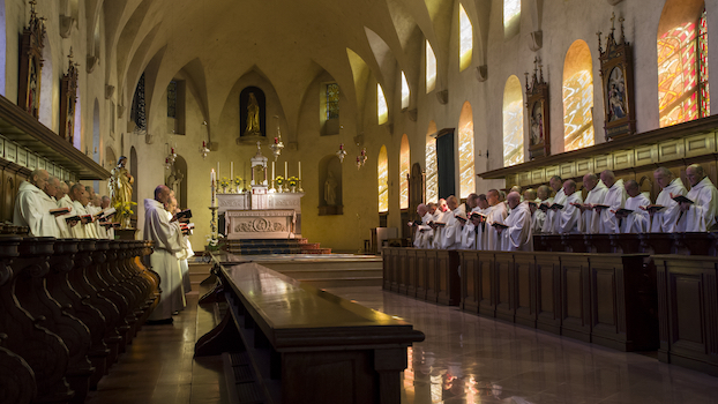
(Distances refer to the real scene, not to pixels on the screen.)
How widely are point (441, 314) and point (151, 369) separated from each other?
15.6ft

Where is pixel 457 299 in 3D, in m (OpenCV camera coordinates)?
(1.58, 1.56, 9.26)

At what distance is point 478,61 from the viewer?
14.8 meters

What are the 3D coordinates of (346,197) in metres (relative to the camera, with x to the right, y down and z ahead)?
(-0.51, -0.17, 24.38)

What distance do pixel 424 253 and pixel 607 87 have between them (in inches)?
170

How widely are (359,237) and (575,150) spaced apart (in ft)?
46.3

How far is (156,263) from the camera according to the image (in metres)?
7.18

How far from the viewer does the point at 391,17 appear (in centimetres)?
1803

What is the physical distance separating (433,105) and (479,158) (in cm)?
352

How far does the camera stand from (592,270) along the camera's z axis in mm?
5742

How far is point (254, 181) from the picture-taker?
22.5 m

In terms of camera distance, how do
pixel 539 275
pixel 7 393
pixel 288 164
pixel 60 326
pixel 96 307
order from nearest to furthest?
pixel 7 393 → pixel 60 326 → pixel 96 307 → pixel 539 275 → pixel 288 164

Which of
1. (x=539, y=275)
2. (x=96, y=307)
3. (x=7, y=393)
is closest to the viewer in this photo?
(x=7, y=393)

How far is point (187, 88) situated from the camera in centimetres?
2461

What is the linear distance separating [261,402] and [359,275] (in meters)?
11.0

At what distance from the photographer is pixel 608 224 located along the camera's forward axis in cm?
867

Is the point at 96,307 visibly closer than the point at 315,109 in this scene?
Yes

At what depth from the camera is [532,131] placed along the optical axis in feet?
41.2

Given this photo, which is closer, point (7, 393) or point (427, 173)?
point (7, 393)

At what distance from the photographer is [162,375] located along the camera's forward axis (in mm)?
3986

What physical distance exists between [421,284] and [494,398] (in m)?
6.89

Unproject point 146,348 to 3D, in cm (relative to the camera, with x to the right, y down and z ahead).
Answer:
(-189, 130, 515)

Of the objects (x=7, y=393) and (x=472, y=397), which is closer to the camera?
(x=7, y=393)
